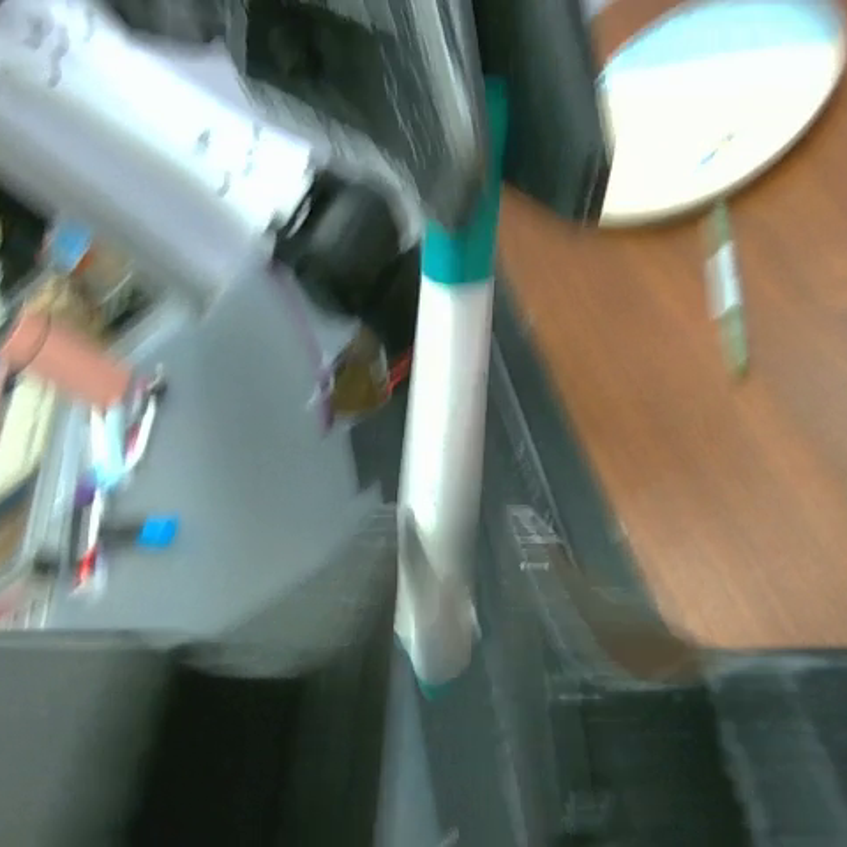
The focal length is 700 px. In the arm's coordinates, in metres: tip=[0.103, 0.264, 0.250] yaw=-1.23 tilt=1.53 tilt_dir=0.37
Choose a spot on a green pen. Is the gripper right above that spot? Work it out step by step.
Green pen: at (722, 281)
Where the gripper would land: (738, 741)
Offset right in the image ≈ 0.055 m (measured parallel to the ground, though from here the point appears left of the landing spot)
Offset up in the image ≈ 0.257 m
Image right, in the arm's axes = (cos(yaw), sin(yaw)) = (cos(-1.23), sin(-1.23)) = (0.334, -0.942)
Image up, in the arm's axes = (-sin(yaw), cos(yaw)) = (0.942, 0.334)
Move = offset right * image right + offset up * image up = 0.055 * (0.334, -0.942) + 0.257 * (0.942, 0.334) = (0.260, 0.034) m
Goal = tip + move = (0.103, 0.264) + (0.260, 0.034) = (0.363, 0.298) m
Length of the move = sqrt(0.260^2 + 0.034^2) = 0.262 m
Lined up (within 0.02 m)? 0.262 >= 0.02, so no
